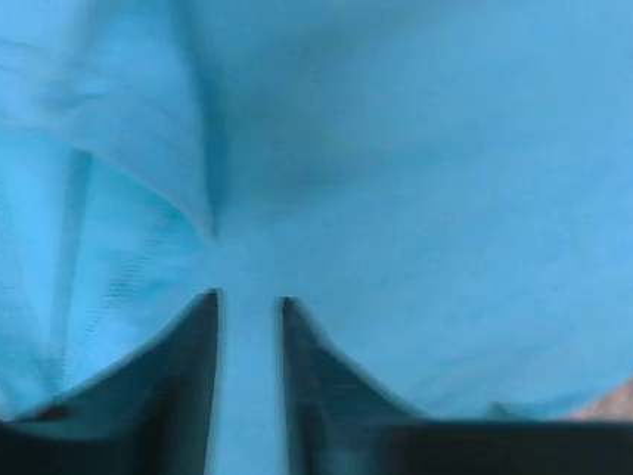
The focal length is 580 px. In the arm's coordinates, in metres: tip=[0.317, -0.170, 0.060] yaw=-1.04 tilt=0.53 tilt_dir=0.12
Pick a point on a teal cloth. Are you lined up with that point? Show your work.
Teal cloth: at (459, 96)
Going straight down, the gripper lands at: (223, 239)
Offset right in the picture ≈ 0.078 m
Offset up in the picture ≈ 0.044 m
Picture right, in the arm's axes = (cos(yaw), sin(yaw)) = (cos(-1.04), sin(-1.04)) = (0.506, -0.862)
Picture up, in the arm's axes = (-sin(yaw), cos(yaw)) = (0.862, 0.506)
Move = offset right · picture right + offset up · picture up = 0.078 · (0.506, -0.862) + 0.044 · (0.862, 0.506) = (0.077, -0.045) m
New position = tip + move = (0.317, -0.170) + (0.077, -0.045) = (0.394, -0.215) m
Distance to move = √(0.077² + (-0.045)²) = 0.089 m
Lined up (within 0.02 m)? 0.089 ≥ 0.02, so no
